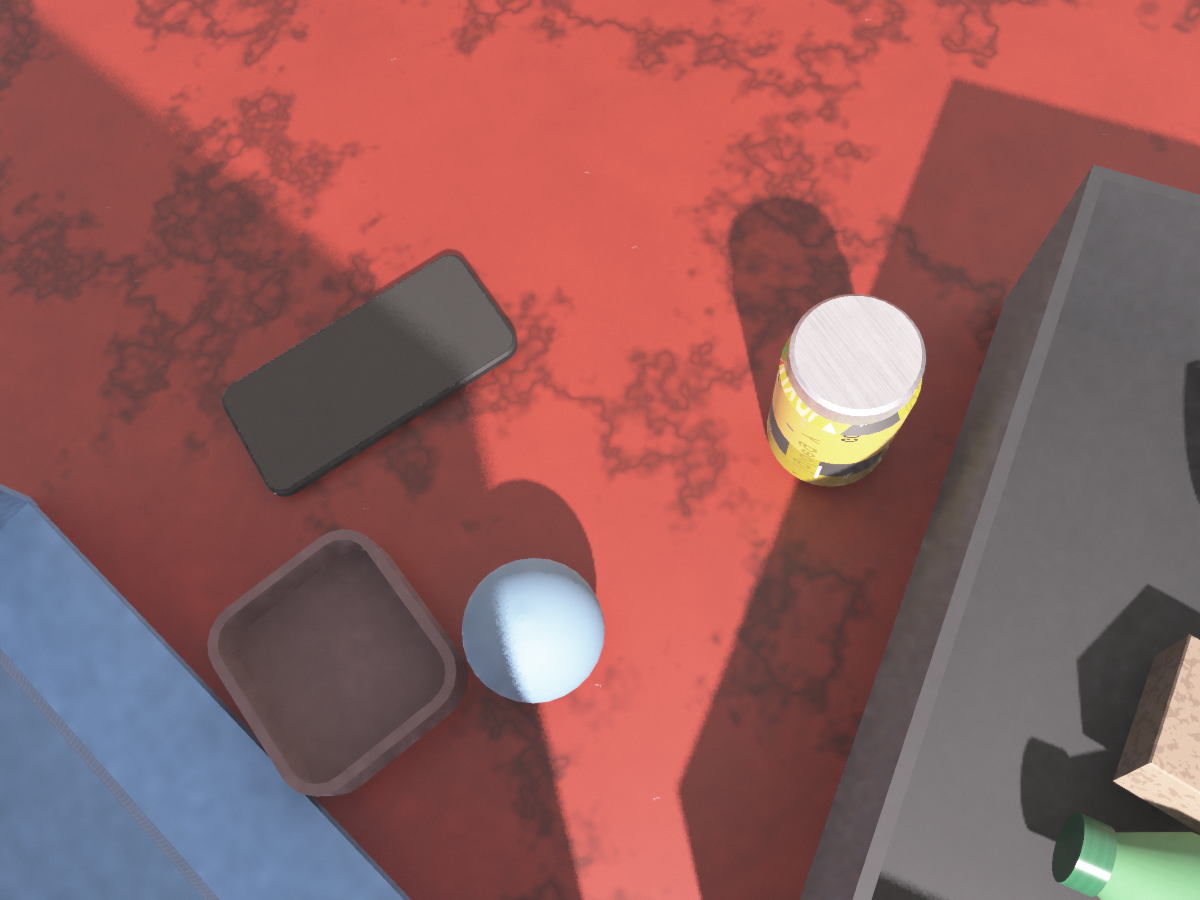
the tray at [336, 664] camera distance	481 millimetres
range to the jar at [844, 388]	401 millimetres
the surface at [1129, 80] camera distance	556 millimetres
nearer the camera, the phone at [368, 374] or the ball at [533, 630]	The ball
range to the surface at [952, 439]	494 millimetres
farther one between the surface at [1060, 674] and the surface at [543, 267]	The surface at [543, 267]
closest between the surface at [387, 555] and the surface at [1187, 882]	The surface at [1187, 882]
